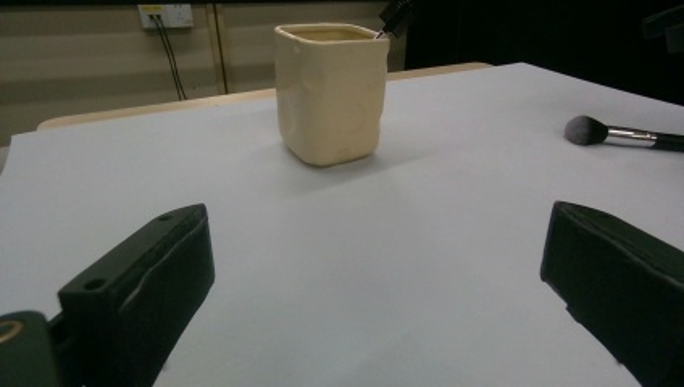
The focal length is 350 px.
Please give distance of the spot at (455, 194) from the cup at (328, 91). Round it.
Answer:
0.14 meters
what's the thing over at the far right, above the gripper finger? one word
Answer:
Brush
which is nearer, the spot at (346, 91) or the spot at (239, 336)
Answer:
The spot at (239, 336)
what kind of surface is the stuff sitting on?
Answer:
A table with a white covering
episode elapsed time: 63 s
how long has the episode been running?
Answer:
The episode has been running for 63 s.
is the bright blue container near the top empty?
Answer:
The container near the top is cream or beige, not bright blue, and something dark pokes out at its rim.
what is distance of the spot at (520, 337) to the camera
Round it.
Answer:
0.19 meters
As seen in the photo, which lies farther from the camera: the point at (613, 133) or the cup at (328, 91)?
Answer:
The point at (613, 133)
